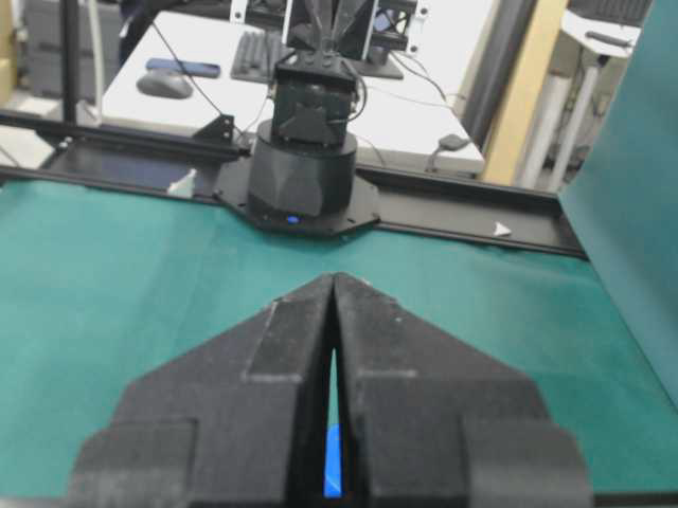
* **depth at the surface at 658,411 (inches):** 24.8
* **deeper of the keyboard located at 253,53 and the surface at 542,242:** keyboard located at 253,53
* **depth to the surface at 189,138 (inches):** 38.9
